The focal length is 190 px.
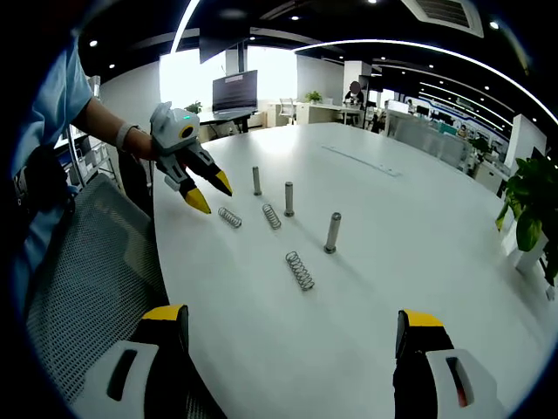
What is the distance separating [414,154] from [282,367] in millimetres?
925

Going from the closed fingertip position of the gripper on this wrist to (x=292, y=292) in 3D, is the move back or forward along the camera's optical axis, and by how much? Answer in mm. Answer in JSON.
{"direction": "forward", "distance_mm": 72}

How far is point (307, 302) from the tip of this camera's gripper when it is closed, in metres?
0.070

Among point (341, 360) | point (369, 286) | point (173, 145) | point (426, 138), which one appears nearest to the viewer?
point (341, 360)

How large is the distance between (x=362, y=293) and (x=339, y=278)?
0.110ft

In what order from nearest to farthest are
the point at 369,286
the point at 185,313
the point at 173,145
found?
the point at 185,313, the point at 369,286, the point at 173,145

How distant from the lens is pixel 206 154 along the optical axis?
0.297m

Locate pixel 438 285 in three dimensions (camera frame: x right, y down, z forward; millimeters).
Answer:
(212, 88, 185)

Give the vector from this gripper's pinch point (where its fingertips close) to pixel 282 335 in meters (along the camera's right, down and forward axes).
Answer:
(-0.009, 0.049, 0.032)

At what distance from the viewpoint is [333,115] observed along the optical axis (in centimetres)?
358.5

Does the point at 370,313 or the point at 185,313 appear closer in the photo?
the point at 185,313

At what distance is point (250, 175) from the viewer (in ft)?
1.424

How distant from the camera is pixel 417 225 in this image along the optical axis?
0.286m

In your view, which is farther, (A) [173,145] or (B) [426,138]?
(B) [426,138]

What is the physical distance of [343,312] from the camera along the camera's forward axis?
0.577 ft

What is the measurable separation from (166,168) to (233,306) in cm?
23.2

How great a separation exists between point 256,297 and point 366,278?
13.5cm

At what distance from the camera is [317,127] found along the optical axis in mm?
994

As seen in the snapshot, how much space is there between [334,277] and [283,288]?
0.062m

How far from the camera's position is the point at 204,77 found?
9.137 feet

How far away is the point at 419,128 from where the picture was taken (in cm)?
77.6

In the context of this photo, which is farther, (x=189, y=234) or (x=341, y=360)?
(x=189, y=234)

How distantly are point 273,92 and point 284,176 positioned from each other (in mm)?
4625

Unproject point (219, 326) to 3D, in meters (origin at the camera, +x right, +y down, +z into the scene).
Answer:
(-0.071, 0.108, 0.162)

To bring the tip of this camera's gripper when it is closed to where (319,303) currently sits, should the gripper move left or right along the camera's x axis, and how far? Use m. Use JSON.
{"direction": "right", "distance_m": 0.031}

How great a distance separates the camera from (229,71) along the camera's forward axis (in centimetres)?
291.2

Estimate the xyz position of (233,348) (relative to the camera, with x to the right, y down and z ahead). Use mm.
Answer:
(-53, 123, 144)
